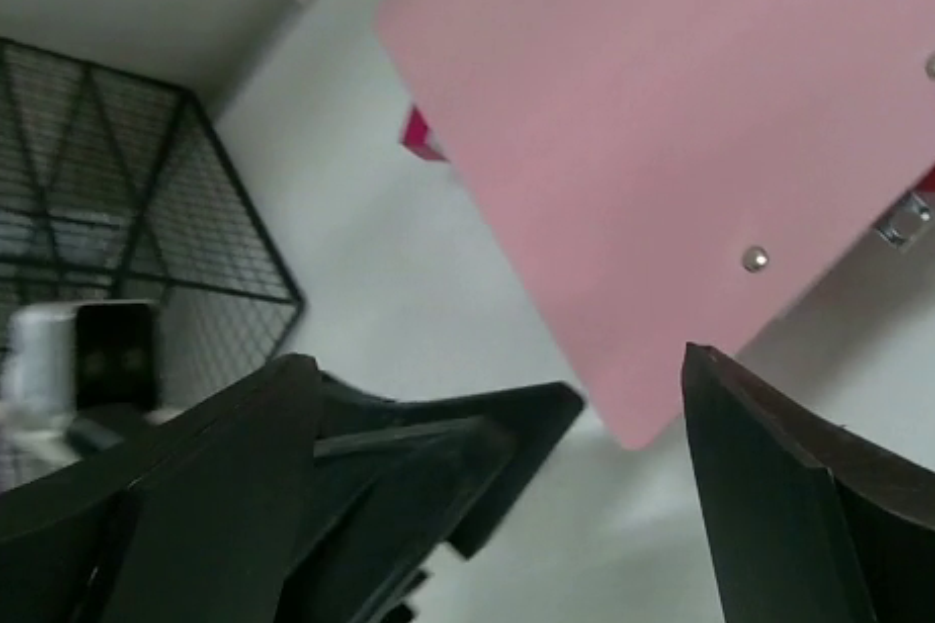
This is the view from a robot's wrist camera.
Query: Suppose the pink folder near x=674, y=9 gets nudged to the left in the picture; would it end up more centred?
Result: yes
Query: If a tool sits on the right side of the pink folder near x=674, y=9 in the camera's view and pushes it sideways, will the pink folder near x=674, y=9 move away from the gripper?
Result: no
